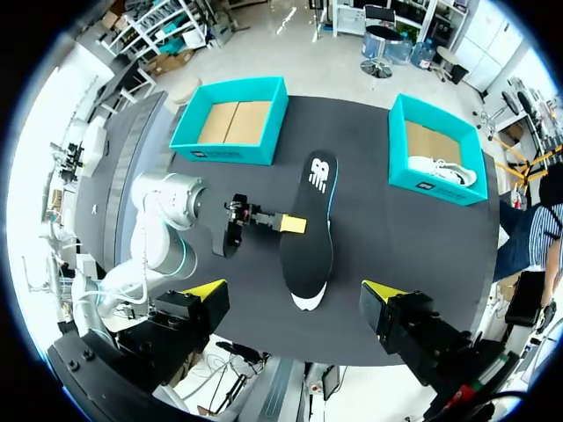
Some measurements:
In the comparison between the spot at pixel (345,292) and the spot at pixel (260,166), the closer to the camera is the spot at pixel (345,292).
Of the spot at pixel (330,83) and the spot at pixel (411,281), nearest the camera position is the spot at pixel (411,281).
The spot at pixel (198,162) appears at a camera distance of 0.647 m.
